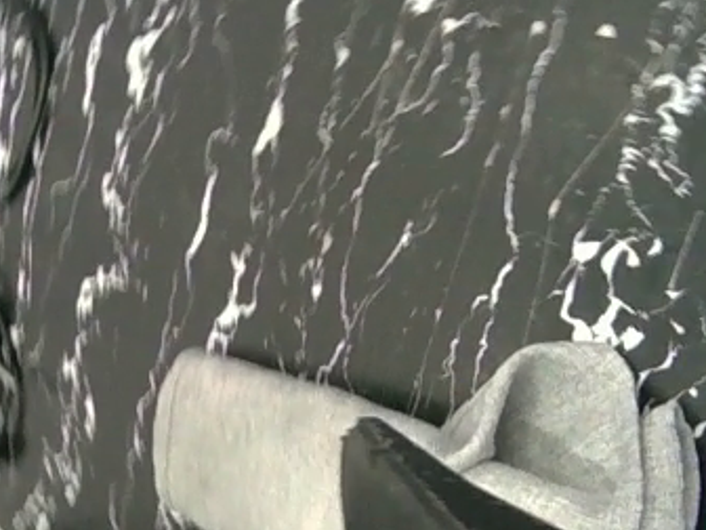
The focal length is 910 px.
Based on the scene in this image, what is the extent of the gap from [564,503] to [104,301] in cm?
33.6

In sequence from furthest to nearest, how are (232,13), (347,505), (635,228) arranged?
(232,13) → (635,228) → (347,505)

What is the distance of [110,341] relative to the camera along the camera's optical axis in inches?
21.34

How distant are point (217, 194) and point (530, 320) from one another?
7.57 inches

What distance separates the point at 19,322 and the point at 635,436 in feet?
1.515

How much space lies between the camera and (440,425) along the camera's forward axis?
374 millimetres

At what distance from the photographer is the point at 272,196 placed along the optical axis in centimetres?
44.5

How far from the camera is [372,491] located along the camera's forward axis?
0.396 feet

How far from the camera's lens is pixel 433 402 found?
377mm

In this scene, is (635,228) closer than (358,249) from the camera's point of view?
Yes

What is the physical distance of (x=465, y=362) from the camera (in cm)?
36.7

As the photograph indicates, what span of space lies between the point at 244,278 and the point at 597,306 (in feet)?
0.613

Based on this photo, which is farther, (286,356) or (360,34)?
(286,356)

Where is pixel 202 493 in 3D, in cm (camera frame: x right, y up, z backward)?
(-7.4, -11.2, -43.8)

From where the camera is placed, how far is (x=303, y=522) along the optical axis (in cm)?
38.5

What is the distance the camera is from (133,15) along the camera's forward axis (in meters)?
0.531

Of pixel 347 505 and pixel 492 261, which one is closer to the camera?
pixel 347 505

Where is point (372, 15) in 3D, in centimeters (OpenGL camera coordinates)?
(0.6, 10.6, -40.5)

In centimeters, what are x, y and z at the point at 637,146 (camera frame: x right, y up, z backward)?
(9.1, 3.8, -32.4)

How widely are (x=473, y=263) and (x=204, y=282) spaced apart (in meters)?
0.169

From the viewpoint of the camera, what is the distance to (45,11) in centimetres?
60.8

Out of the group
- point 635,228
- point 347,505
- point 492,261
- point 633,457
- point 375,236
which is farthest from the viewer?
point 375,236

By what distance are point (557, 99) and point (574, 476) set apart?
13.1cm
